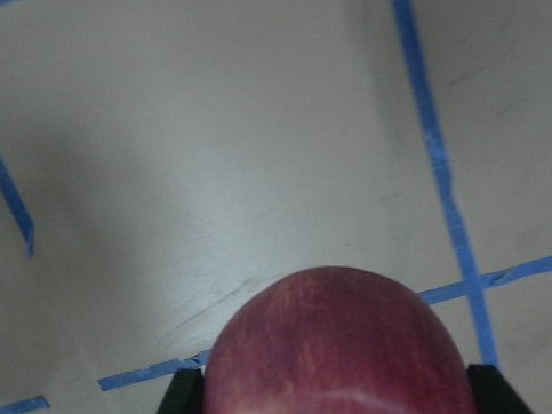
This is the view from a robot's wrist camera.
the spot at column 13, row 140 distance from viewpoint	308 mm.
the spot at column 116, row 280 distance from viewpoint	334 mm.
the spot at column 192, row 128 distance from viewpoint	296 mm.
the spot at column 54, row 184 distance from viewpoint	315 mm.
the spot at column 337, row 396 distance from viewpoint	115 mm.
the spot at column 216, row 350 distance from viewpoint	143 mm.
